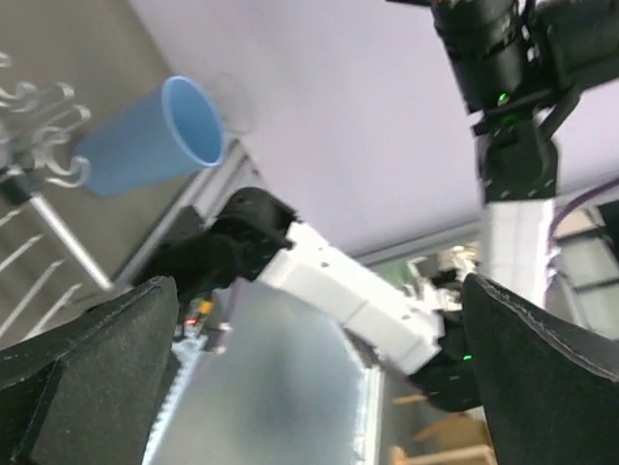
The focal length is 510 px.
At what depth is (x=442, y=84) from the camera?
0.708m

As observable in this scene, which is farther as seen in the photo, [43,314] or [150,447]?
[150,447]

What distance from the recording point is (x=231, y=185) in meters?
0.751

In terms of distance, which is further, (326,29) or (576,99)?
(326,29)

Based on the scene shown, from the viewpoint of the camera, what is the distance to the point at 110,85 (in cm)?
57.0

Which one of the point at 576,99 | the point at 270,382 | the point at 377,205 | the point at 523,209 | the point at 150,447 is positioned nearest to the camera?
the point at 576,99

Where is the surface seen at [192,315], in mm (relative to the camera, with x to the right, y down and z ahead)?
(-134, 95, 587)

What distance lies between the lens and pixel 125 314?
0.113 m

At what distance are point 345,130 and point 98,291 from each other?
0.484 metres

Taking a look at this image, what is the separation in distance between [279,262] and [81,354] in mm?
395

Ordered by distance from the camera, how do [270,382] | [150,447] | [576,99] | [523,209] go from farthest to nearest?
[270,382] → [150,447] → [523,209] → [576,99]

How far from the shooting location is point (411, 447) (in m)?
3.305

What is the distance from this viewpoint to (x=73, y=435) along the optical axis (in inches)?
3.52

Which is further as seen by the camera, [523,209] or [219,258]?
[219,258]

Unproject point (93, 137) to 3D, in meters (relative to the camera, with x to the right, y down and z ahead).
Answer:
(-0.204, -0.090, 0.478)

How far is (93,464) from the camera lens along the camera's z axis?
0.096 metres

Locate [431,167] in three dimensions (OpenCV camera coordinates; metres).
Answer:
(0.189, -0.101, 0.782)

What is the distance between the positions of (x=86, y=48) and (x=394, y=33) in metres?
0.388

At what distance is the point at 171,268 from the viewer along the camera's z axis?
524 millimetres

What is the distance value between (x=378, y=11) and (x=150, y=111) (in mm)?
379

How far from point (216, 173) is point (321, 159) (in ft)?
0.576

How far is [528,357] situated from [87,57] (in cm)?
57.4

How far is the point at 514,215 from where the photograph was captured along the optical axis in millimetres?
413
